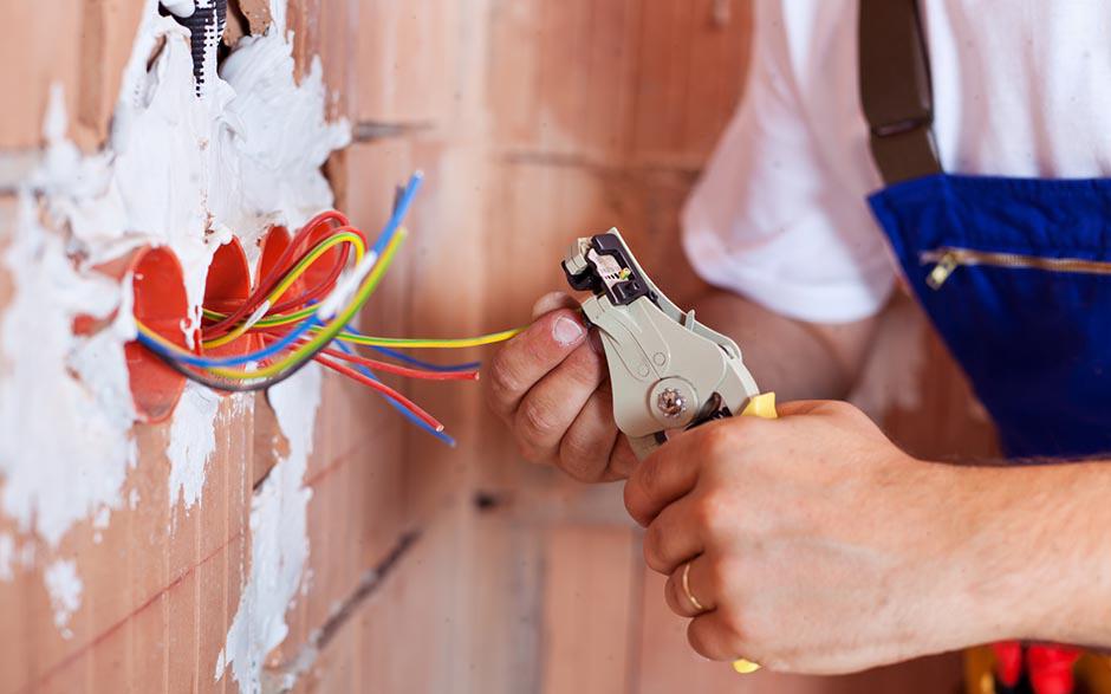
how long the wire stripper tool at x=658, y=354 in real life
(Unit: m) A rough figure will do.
0.17 metres
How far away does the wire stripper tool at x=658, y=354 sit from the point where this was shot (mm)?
571 millimetres
